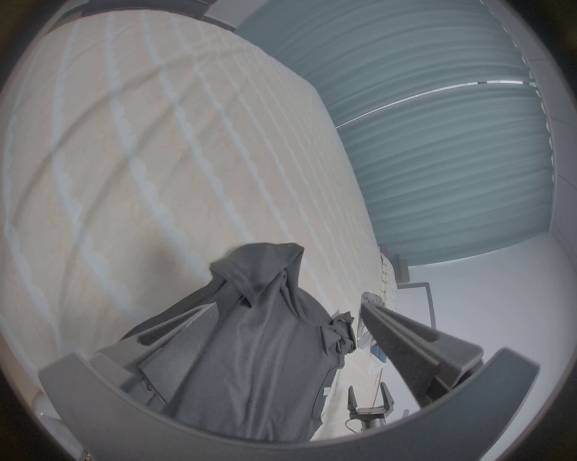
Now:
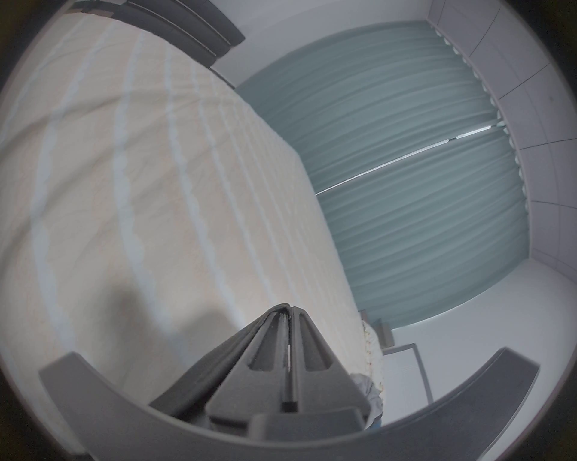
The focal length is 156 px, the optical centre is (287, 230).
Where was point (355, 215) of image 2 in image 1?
[378, 149]
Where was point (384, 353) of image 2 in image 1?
[399, 287]
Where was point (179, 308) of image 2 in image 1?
[238, 203]
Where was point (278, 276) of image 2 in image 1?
[302, 192]
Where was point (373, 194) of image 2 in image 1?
[396, 128]
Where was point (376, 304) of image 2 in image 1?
[395, 240]
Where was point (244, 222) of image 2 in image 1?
[273, 149]
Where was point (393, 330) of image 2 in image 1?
[409, 267]
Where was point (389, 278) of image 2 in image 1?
[409, 215]
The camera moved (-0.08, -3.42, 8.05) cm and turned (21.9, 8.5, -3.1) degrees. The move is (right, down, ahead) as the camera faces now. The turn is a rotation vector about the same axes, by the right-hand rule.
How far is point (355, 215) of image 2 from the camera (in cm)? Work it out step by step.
In image 1: (378, 149)
Lens distortion: too large to triangulate
Depth by eye ≈ 132.6 cm
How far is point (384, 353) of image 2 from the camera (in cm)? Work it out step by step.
In image 1: (399, 287)
Lens distortion: too large to triangulate
Depth by eye ≈ 110.1 cm
